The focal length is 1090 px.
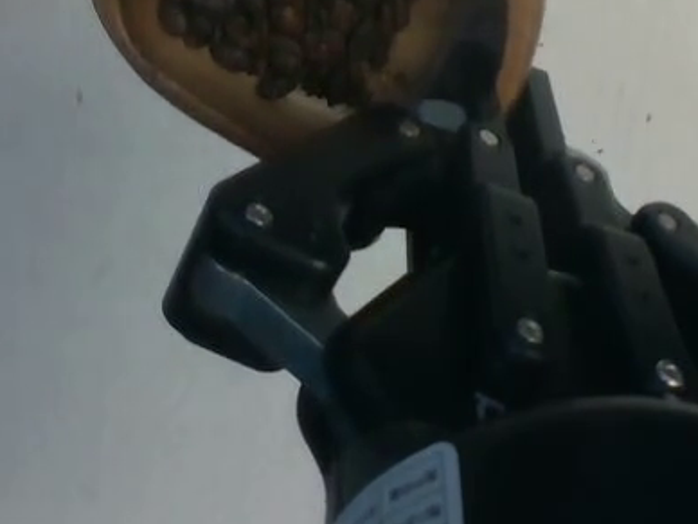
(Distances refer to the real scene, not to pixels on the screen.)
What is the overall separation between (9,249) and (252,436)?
160 millimetres

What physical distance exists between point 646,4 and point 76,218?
27.3 cm

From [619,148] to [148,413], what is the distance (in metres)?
0.266

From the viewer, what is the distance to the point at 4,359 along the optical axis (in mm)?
520

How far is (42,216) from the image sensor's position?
488 mm

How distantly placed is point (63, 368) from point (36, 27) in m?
0.168

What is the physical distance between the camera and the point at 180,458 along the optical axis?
0.568 meters

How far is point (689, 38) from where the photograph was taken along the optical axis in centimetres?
50.4

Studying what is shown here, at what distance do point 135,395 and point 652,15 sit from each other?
30.4 cm

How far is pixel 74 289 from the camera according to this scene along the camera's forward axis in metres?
0.508

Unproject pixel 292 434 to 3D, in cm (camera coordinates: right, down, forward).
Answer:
(-3.0, 9.1, 57.4)

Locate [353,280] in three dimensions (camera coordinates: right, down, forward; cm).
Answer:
(0.2, 0.9, 53.1)

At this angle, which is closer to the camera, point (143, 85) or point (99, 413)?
point (143, 85)

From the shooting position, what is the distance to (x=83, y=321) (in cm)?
51.8

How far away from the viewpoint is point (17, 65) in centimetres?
45.4

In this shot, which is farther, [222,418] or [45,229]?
[222,418]

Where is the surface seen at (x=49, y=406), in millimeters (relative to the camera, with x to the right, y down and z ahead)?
(-147, 71, 537)

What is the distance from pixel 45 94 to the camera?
0.462 metres

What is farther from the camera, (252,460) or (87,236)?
(252,460)

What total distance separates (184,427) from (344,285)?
0.372 feet

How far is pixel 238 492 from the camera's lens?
23.08 inches
